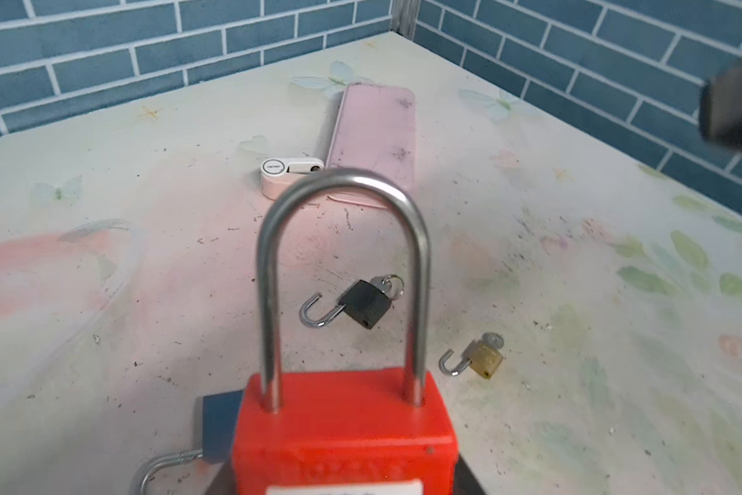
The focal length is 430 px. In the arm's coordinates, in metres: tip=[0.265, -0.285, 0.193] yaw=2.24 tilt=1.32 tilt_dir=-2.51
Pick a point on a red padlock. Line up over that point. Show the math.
Red padlock: at (344, 438)
Spot straight below the gripper: (335, 469)
Gap right in the picture ≈ -0.003 m
Gap up in the picture ≈ -0.005 m (as if seen from straight overhead; perspective puts the point's pixel above the landing spot)
Picture right, in the arm's axes = (cos(yaw), sin(yaw)) = (cos(2.24), sin(2.24)) = (-0.620, 0.784)
Picture up, in the arm's axes = (-sin(yaw), cos(yaw)) = (-0.784, -0.620)
Move = gap right × picture right + gap up × picture up = -0.003 × (-0.620, 0.784) + (-0.005) × (-0.784, -0.620) = (0.006, 0.001) m
New position = tip + move = (0.265, -0.285) + (0.006, 0.001) = (0.271, -0.284) m
Distance to move = √(0.006² + 0.001²) = 0.006 m
Already lined up (within 0.02 m)? 0.006 < 0.02, so yes
